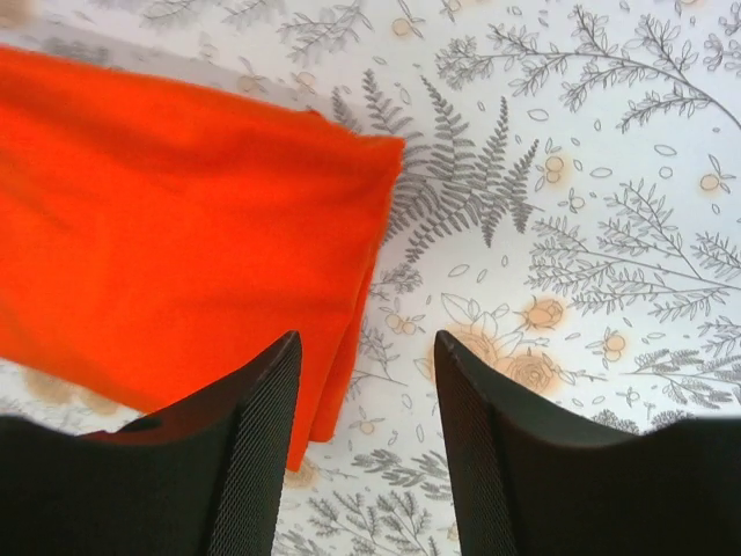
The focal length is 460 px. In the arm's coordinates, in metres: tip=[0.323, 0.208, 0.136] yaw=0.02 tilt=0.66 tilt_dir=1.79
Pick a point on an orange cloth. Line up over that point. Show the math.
Orange cloth: pixel (186, 222)
Where the gripper would land: (400, 269)
Gap right in the image: about -0.112 m
Gap up in the image: about 0.028 m
Image right, in the arm's axes = (cos(yaw), sin(yaw)) = (cos(0.02), sin(0.02)) = (1.000, 0.020)
Image up, in the arm's axes = (-sin(yaw), cos(yaw)) = (-0.020, 1.000)
Move = gap right * image right + gap up * image up = -0.112 * (1.000, 0.020) + 0.028 * (-0.020, 1.000) = (-0.113, 0.026) m
Goal = tip + move = (0.323, 0.208) + (-0.113, 0.026) = (0.210, 0.234) m
Length of the move = sqrt((-0.113)^2 + 0.026^2) = 0.116 m
Lined up before the move (within 0.02 m)? 0.116 >= 0.02, so no
